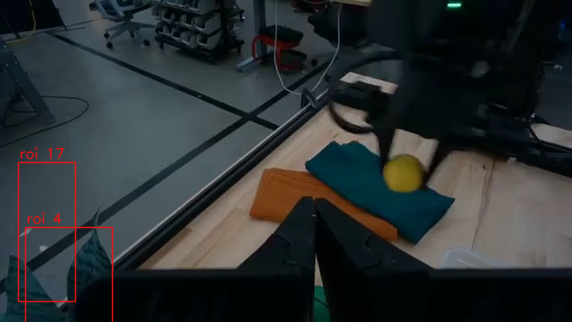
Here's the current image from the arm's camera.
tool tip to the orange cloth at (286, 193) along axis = 36 centimeters.
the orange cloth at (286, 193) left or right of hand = Left.
